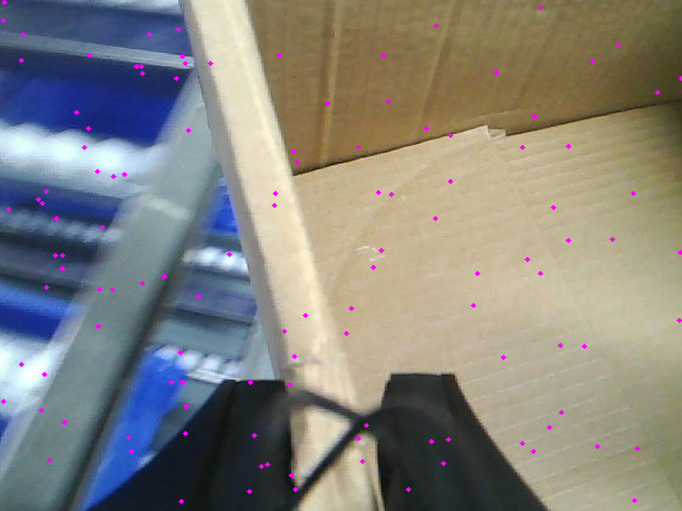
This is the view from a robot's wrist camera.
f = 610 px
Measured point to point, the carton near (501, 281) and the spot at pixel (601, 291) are 2 in apart.
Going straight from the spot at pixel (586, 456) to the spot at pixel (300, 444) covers 9 in.
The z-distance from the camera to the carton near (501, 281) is 13 in.
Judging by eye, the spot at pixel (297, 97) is 11 in from the camera.
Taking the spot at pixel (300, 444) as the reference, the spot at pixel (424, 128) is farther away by 10 in.
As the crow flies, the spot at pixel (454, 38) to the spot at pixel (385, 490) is 9 in.
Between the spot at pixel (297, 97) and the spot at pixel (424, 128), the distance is 3 in.
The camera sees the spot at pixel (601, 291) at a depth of 13 in.
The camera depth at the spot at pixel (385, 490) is 4 in.
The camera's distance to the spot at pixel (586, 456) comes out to 11 in.
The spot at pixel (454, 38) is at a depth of 11 in.
